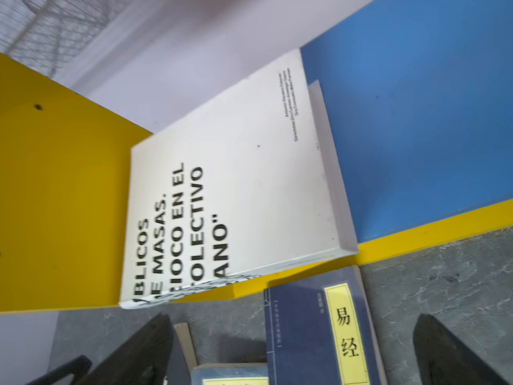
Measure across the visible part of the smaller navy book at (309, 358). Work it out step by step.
True size ≈ 13.0 cm
Endpoints: (268, 368), (377, 343)
Size in the image = sqrt((377 - 268)^2 + (368 - 343)^2) = 112 px
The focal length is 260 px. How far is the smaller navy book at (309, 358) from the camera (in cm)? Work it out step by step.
Distance from the camera = focal length * true size / size in the image = 260 * 13.0 / 112 = 30.2 cm
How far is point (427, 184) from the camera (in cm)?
18.1
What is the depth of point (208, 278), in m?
0.196
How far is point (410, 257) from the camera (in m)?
0.301
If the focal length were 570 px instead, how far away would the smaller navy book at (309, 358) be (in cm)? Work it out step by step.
Distance from the camera = focal length * true size / size in the image = 570 * 13.0 / 112 = 66.2 cm
